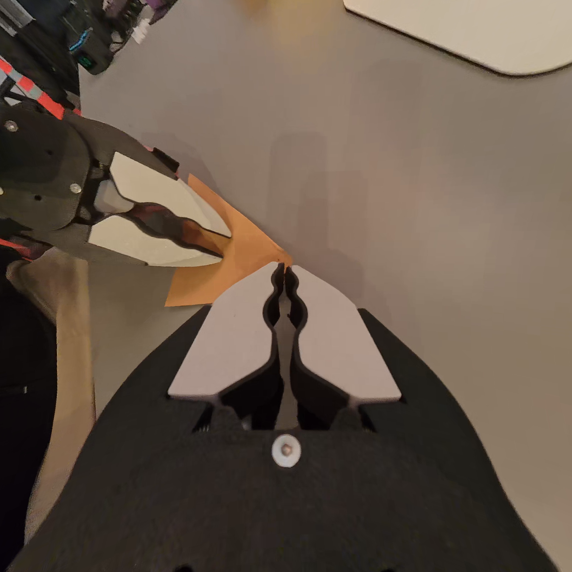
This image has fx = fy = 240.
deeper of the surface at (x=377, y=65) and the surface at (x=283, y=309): The surface at (x=377, y=65).
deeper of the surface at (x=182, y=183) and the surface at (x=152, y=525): The surface at (x=182, y=183).
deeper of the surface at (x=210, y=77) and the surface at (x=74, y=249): The surface at (x=210, y=77).
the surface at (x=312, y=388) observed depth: 69 mm.
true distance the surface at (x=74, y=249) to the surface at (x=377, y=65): 278 mm.
